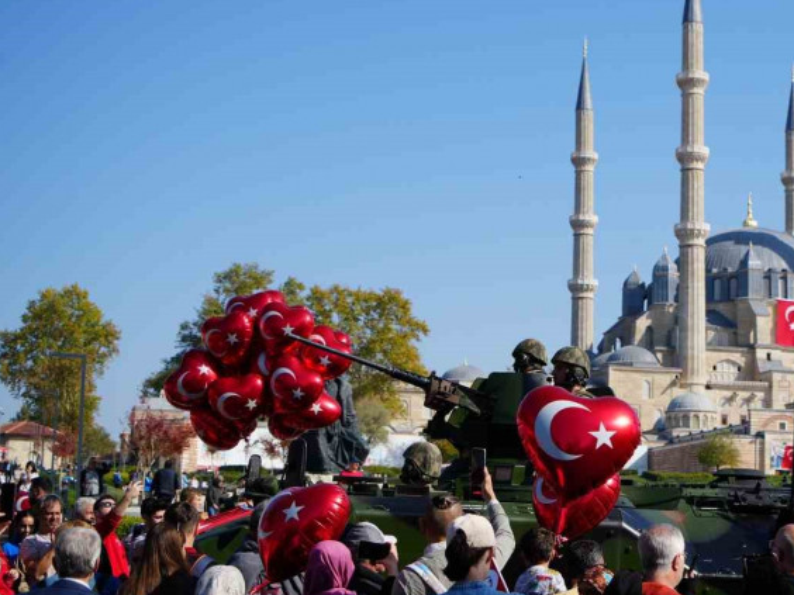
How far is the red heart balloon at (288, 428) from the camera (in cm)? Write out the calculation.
Edges: (268, 429), (305, 429)
Actual span ≈ 27.0 cm
Apparent span = 305 - 268 = 37 px
Focal length ≈ 1520 px
Depth = focal length × actual span / apparent span = 1520 × 27.0 / 37 = 1109.2 cm
